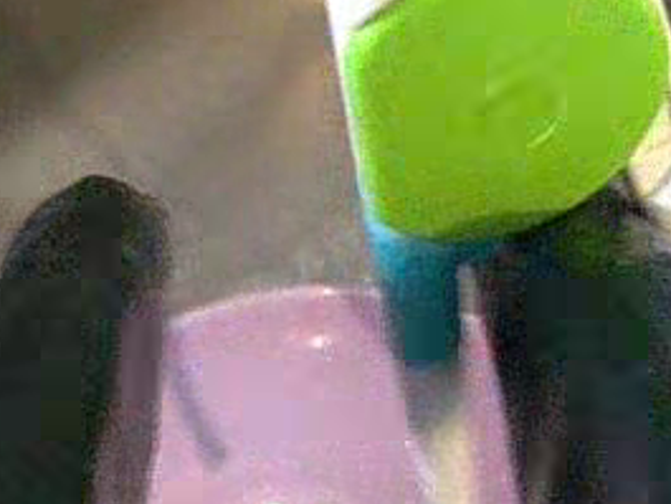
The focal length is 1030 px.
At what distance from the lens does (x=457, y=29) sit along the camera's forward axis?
7.4 centimetres

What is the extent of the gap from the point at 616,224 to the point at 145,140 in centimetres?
19.6

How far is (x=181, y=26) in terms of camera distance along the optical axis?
10.58 inches

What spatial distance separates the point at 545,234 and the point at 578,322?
0.01 meters

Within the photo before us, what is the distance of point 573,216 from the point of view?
0.289 ft

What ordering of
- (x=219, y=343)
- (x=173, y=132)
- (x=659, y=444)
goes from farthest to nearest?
(x=173, y=132), (x=219, y=343), (x=659, y=444)

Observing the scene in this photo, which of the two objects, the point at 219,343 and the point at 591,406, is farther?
the point at 219,343

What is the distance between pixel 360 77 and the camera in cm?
7.5

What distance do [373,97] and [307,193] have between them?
0.689ft

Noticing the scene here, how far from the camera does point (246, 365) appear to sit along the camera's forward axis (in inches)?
8.12

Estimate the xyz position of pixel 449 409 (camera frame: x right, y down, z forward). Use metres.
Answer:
(0.011, 0.016, 0.107)

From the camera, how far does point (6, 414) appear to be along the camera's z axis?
65 mm

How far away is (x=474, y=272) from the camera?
94 millimetres

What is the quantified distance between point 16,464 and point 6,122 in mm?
190

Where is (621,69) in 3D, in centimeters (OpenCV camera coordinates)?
(2.1, -1.4, 7.7)

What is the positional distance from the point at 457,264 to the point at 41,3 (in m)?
0.17

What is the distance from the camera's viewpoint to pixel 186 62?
0.889ft

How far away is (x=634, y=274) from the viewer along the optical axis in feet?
0.25

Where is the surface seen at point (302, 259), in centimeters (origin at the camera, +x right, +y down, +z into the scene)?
(-0.9, 0.2, 28.1)

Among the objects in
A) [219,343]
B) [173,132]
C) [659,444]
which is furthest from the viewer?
[173,132]

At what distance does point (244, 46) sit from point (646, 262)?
217mm

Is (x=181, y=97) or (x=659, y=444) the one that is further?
(x=181, y=97)
